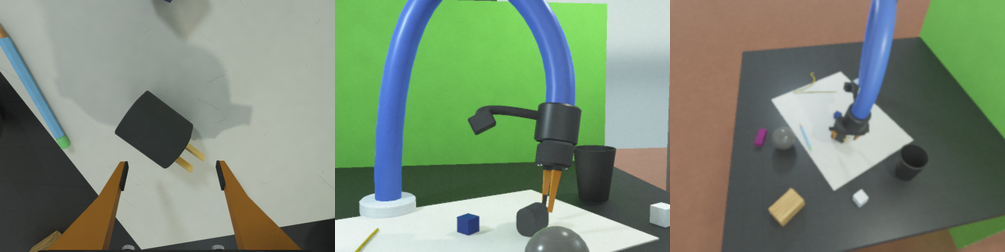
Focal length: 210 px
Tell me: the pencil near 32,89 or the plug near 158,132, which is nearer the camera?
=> The plug
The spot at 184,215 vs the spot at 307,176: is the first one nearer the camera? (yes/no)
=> No
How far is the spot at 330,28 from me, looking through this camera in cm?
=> Approx. 11.2cm
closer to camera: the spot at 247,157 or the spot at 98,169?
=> The spot at 247,157
